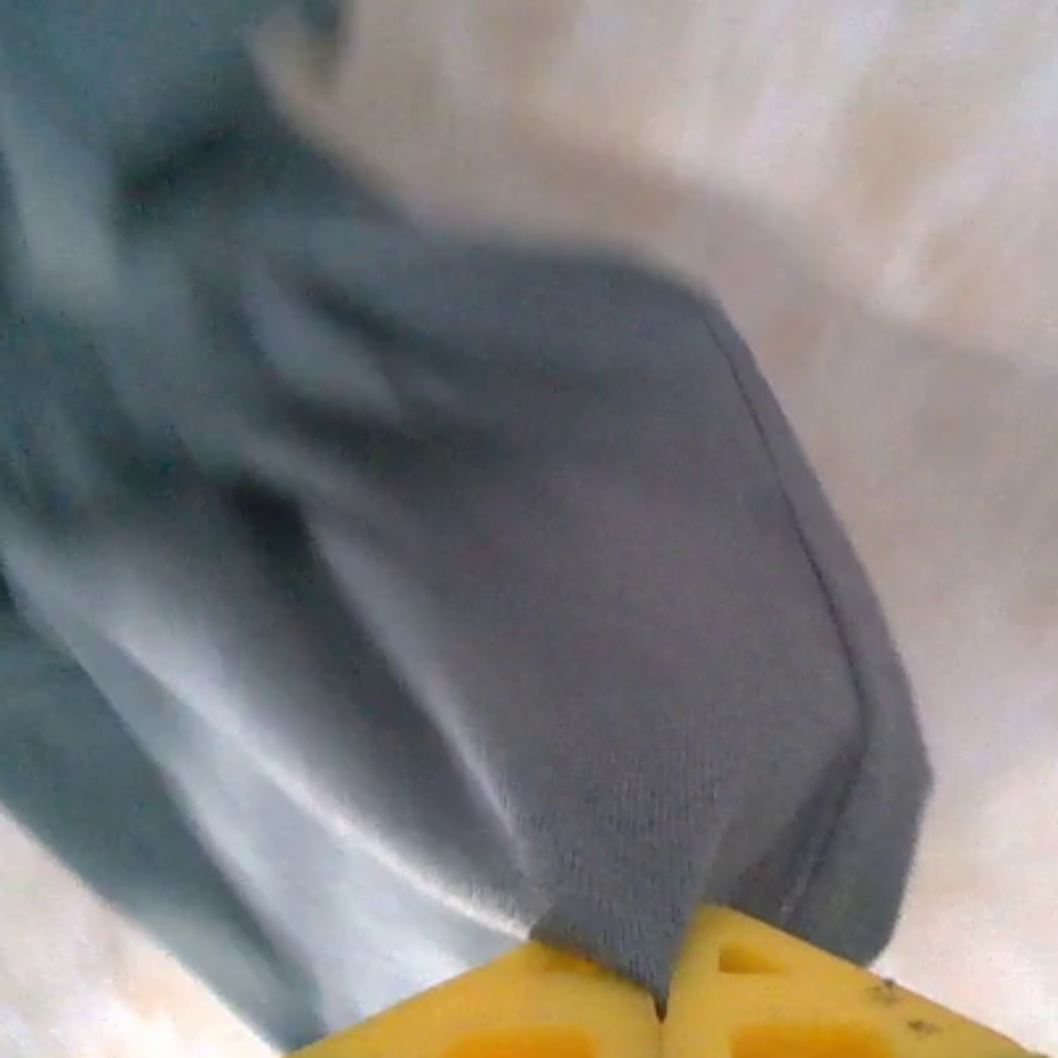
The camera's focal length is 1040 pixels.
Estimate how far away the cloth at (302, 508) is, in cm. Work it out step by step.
Physical span ≈ 22.2 cm
Edge pixels: (31, 827), (525, 247)
Span in the image = √((525 - 31)² + (827 - 247)²) = 762 px
Depth = focal length × physical span / span in the image = 1040 × 22.2 / 762 = 30.3 cm
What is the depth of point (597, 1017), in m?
0.07
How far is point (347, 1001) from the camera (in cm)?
25.9
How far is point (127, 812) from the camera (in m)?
0.29
